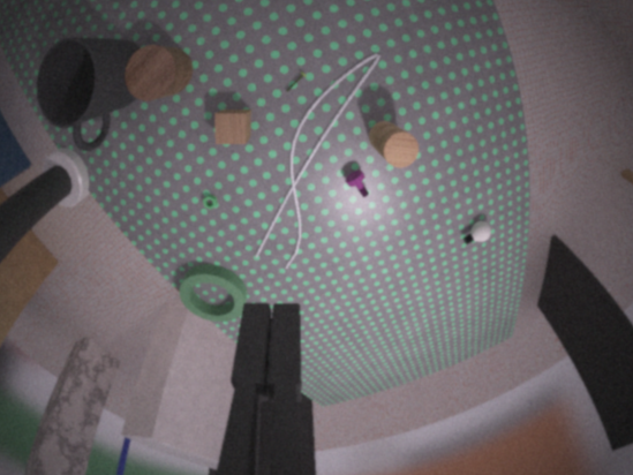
Can you measure the bolt @ (356, 181) to the cylinder @ (393, 144)? Roughly is fine.
7 centimetres
please estimate depth for the cylinder @ (393, 144)
Roughly is fine.
25 centimetres
What's the z-distance of the spot at (465, 328) from the camera? Roughly is fine.
54 centimetres
how far is the cube @ (233, 126) from the mug @ (77, 83) in real life
Roughly is fine.
21 centimetres
please estimate depth for the cube @ (233, 126)
Roughly is fine.
25 centimetres
In this picture, how far from the camera is the nut @ (208, 204)? Roughly is fine.
33 centimetres
